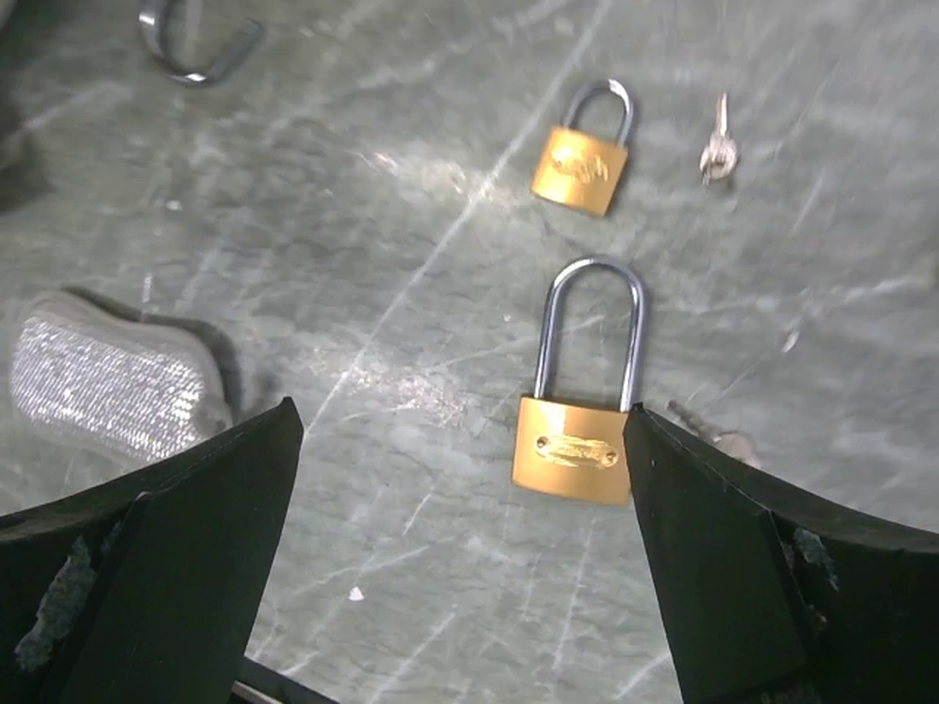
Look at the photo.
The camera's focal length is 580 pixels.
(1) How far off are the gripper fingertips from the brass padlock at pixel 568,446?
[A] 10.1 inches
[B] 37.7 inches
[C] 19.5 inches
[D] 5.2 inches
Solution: [D]
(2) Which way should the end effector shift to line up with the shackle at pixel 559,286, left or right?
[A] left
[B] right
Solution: [B]
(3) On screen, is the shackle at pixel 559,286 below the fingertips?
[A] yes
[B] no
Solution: [B]
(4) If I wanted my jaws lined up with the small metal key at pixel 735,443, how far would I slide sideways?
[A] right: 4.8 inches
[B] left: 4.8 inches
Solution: [A]
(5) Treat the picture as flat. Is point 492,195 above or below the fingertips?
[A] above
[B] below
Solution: [A]
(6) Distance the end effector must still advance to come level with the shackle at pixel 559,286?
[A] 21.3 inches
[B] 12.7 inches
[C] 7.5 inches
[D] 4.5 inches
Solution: [D]
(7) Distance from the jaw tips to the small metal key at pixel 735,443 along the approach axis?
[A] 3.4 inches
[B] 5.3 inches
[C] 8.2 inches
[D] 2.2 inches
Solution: [D]
